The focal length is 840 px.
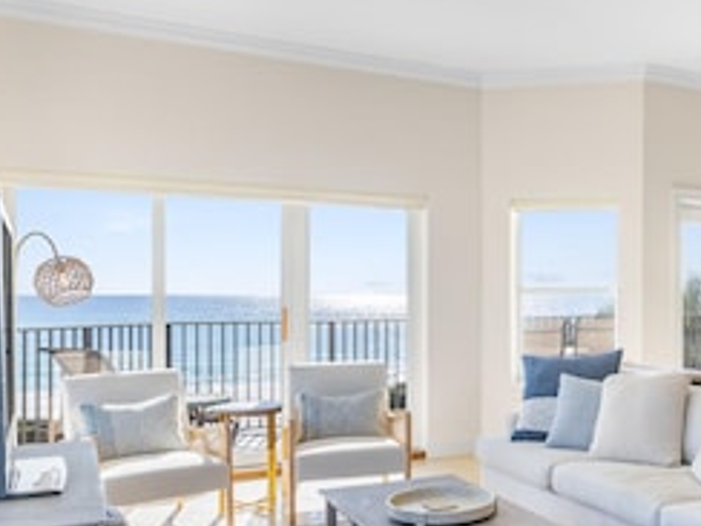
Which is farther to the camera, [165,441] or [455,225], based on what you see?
[455,225]

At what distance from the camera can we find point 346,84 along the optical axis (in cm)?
612

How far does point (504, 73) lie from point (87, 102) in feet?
9.08

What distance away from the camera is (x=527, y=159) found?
6242 millimetres

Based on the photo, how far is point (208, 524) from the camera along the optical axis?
186 inches

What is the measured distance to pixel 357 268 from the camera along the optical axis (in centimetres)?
627

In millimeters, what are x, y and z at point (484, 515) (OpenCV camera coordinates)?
(461, 877, 2810)

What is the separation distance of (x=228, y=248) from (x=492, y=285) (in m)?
1.88

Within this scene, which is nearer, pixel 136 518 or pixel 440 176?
pixel 136 518

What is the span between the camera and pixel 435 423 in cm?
619

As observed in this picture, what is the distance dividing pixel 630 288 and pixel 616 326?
0.32 m

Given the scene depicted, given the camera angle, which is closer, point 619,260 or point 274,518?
point 274,518

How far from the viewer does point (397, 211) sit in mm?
6304

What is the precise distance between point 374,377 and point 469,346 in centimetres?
139

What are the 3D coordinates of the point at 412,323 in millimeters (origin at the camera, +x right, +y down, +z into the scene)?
(488, 458, 6311)

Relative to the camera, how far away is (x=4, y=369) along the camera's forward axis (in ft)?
8.26

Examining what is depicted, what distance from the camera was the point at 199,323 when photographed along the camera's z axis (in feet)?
20.1

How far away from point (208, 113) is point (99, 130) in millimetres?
638

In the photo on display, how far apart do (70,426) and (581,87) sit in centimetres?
400

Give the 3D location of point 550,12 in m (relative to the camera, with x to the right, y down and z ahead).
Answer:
(1.20, -1.48, 4.99)

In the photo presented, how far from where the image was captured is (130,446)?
4.52m
